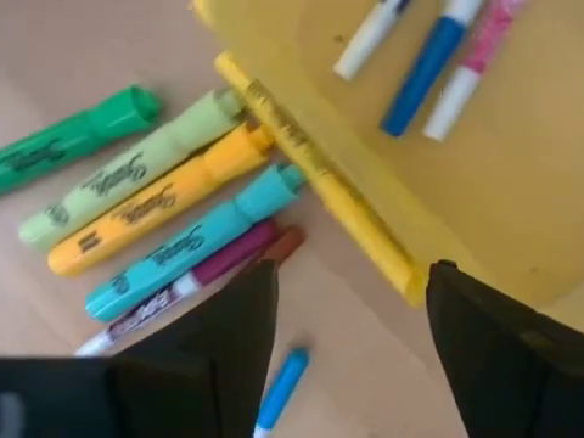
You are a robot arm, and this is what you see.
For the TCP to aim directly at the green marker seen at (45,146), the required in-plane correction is 0.134 meters to the left and 0.026 meters up.
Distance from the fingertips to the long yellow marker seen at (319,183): 0.074 meters.
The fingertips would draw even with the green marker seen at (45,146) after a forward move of 0.078 meters.
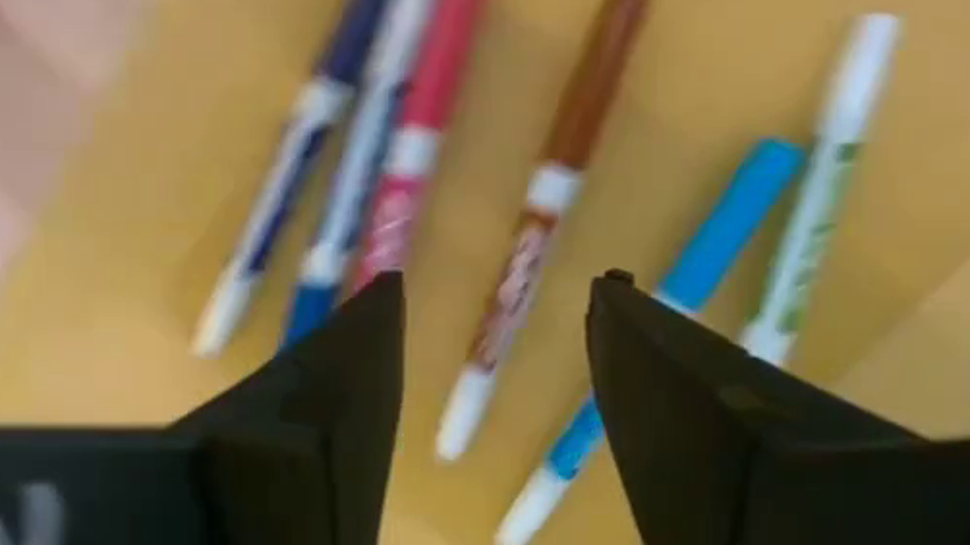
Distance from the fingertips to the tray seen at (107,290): 0.153 meters.
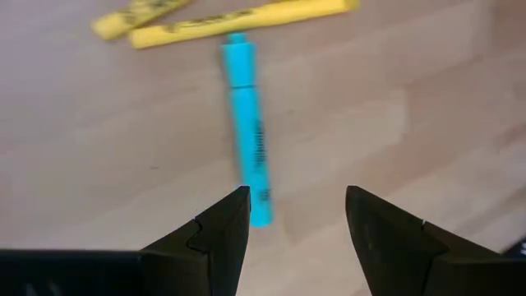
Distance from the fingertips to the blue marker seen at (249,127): 0.065 meters.
